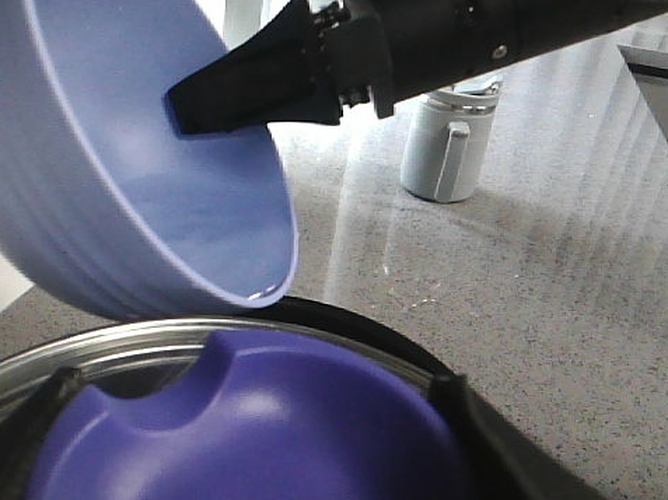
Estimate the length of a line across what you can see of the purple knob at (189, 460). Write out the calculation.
True size ≈ 5.4 cm
Endpoints: (35, 460), (462, 460)
Size in the image = 462 − 35 = 427 px
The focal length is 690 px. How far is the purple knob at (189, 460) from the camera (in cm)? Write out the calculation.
Depth = focal length × true size ÷ size in the image = 690 × 5.4 ÷ 427 = 8.7 cm
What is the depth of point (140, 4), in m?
0.286
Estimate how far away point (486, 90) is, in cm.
73.2
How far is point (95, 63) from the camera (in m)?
0.284
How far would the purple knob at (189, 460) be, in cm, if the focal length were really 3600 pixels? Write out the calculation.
Depth = focal length × true size ÷ size in the image = 3600 × 5.4 ÷ 427 = 45.5 cm
